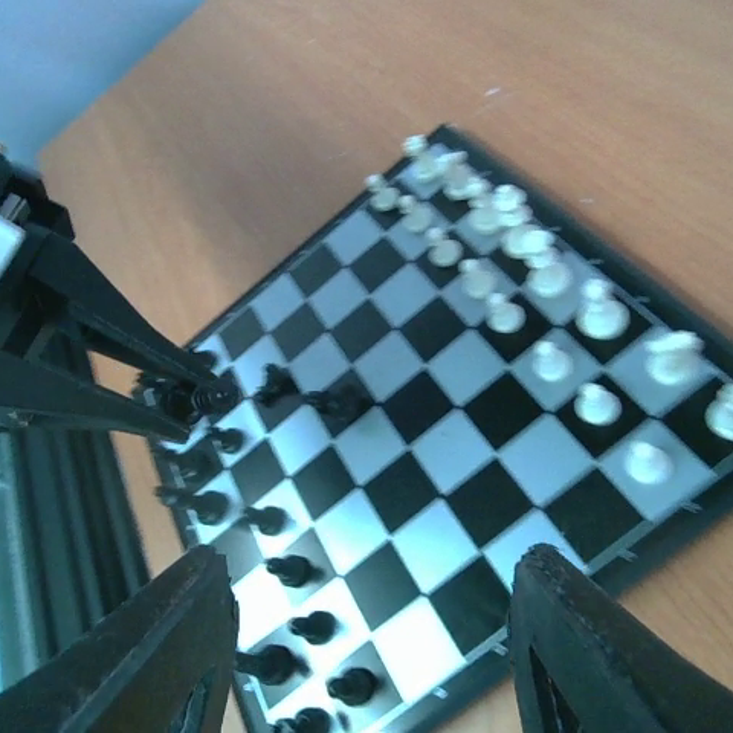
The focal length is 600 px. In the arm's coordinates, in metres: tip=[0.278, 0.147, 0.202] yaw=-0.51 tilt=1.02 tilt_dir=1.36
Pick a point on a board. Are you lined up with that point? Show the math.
Board: at (471, 464)
Spot straight below the gripper: (575, 648)
Gap right in the picture ≈ -0.033 m
Gap up in the picture ≈ 0.079 m
Picture right, in the arm's axes = (cos(yaw), sin(yaw)) = (cos(-0.51), sin(-0.51)) = (0.873, -0.488)
Picture up, in the arm's axes = (-sin(yaw), cos(yaw)) = (0.488, 0.873)
Move = gap right · picture right + gap up · picture up = -0.033 · (0.873, -0.488) + 0.079 · (0.488, 0.873) = (0.010, 0.085) m
New position = tip + move = (0.278, 0.147) + (0.010, 0.085) = (0.288, 0.232) m
Distance to move = √(0.010² + 0.085²) = 0.086 m
Lined up (within 0.02 m)? 0.086 ≥ 0.02, so no
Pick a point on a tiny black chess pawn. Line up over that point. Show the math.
Tiny black chess pawn: at (293, 571)
Spot straight below the gripper: (575, 648)
Gap right in the picture ≈ -0.125 m
Gap up in the picture ≈ 0.035 m
Picture right, in the arm's axes = (cos(yaw), sin(yaw)) = (cos(-0.51), sin(-0.51)) = (0.873, -0.488)
Picture up, in the arm's axes = (-sin(yaw), cos(yaw)) = (0.488, 0.873)
Move = gap right · picture right + gap up · picture up = -0.125 · (0.873, -0.488) + 0.035 · (0.488, 0.873) = (-0.092, 0.092) m
New position = tip + move = (0.278, 0.147) + (-0.092, 0.092) = (0.186, 0.239) m
Distance to move = √((-0.092)² + 0.092²) = 0.130 m
Lined up before the move (within 0.02 m)? 0.130 ≥ 0.02, so no
